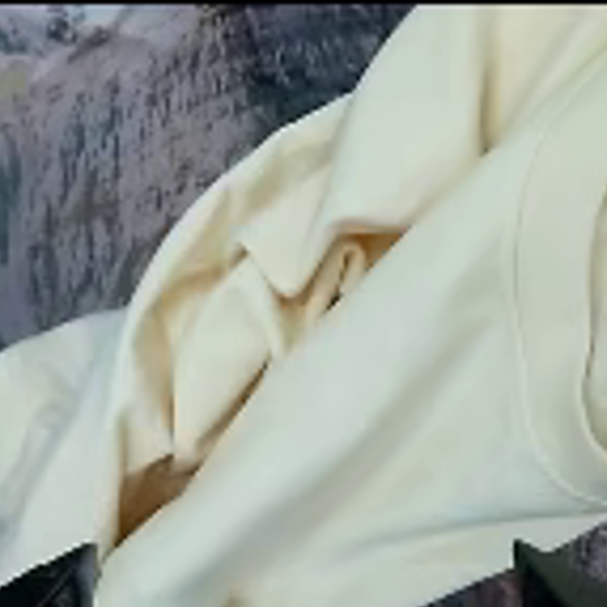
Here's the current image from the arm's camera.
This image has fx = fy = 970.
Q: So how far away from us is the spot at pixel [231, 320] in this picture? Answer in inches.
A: ~13.9 in.
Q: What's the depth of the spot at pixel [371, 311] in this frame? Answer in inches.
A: ~12.1 in.
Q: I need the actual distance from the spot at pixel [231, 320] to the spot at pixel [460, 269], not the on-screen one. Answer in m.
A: ~0.095 m.
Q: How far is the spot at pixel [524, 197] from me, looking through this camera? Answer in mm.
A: ~289 mm.
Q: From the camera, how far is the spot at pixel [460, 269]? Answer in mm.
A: ~295 mm.
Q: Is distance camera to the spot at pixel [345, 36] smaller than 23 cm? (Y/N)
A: N.
